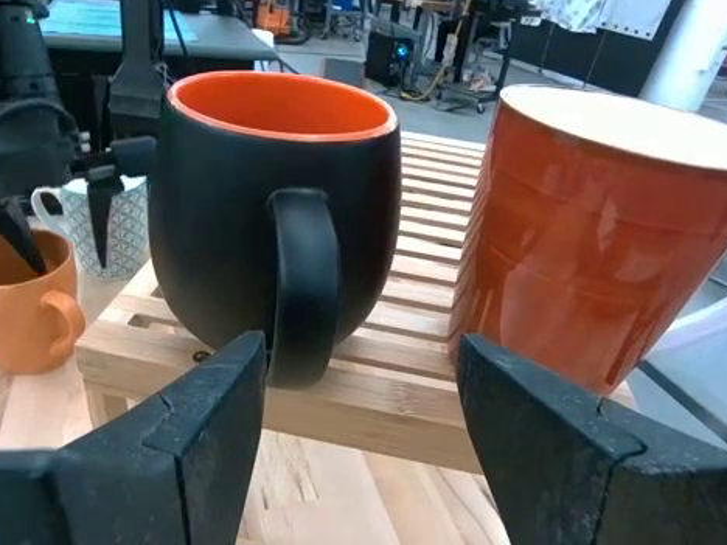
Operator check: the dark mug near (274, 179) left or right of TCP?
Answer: left
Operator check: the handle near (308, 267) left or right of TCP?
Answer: left
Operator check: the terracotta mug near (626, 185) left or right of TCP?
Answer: right
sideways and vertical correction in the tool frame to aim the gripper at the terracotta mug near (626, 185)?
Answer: 3.4 inches right, then 1.0 inches up
